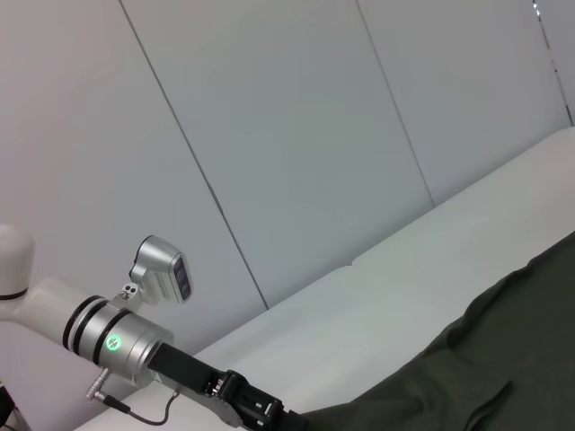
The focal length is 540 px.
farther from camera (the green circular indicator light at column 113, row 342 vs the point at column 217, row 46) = point at column 217, row 46
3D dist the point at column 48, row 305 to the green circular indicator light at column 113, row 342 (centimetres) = 7.1
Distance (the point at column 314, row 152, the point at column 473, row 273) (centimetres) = 37.6
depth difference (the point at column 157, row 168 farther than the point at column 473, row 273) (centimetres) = 15.6
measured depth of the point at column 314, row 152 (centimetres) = 97.0
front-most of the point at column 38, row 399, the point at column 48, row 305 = point at column 48, row 305
